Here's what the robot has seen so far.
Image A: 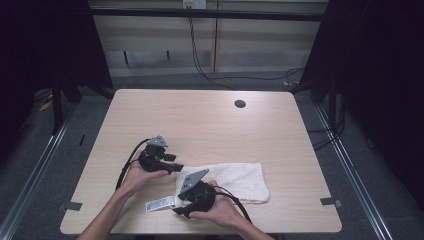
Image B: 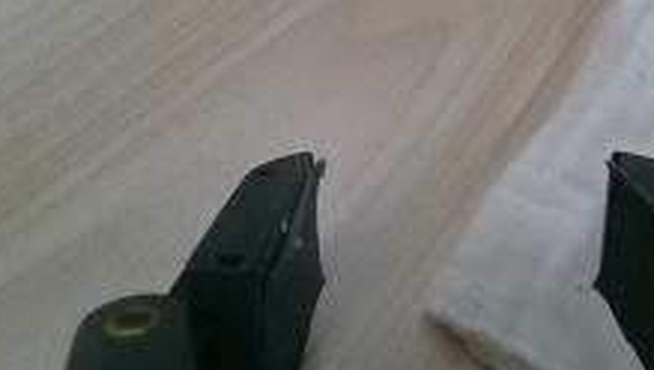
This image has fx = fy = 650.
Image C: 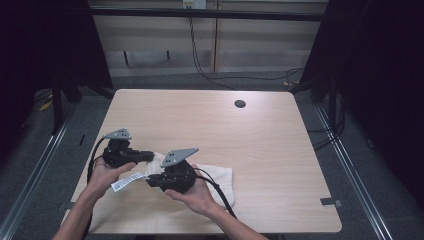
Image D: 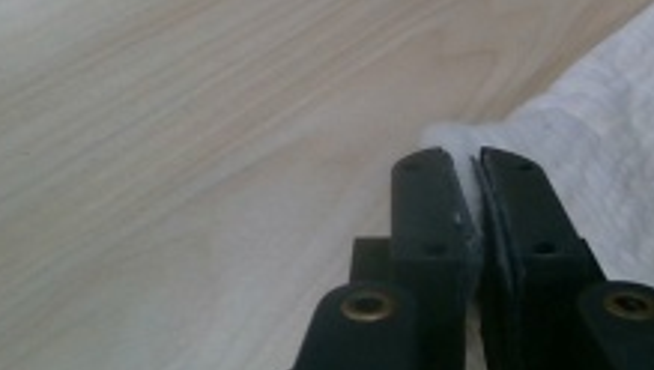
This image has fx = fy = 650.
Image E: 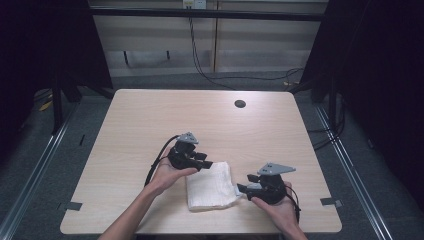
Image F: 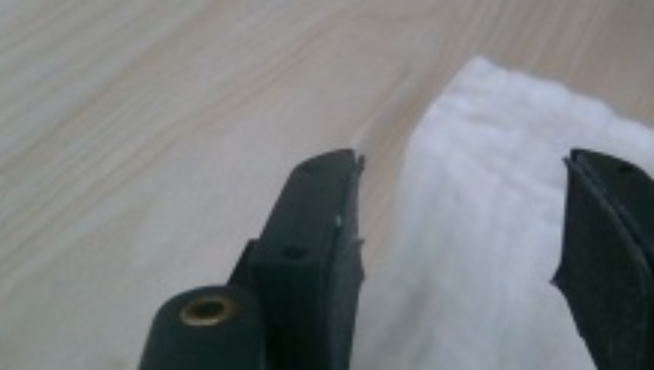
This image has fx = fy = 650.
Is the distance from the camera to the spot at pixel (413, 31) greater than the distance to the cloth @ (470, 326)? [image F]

yes

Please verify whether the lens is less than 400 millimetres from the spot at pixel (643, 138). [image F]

yes

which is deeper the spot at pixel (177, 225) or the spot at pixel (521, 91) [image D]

the spot at pixel (521, 91)

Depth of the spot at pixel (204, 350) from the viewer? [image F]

66 millimetres

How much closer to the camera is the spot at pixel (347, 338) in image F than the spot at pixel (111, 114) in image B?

51 millimetres

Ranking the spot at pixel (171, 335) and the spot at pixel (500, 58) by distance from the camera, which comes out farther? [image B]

the spot at pixel (500, 58)

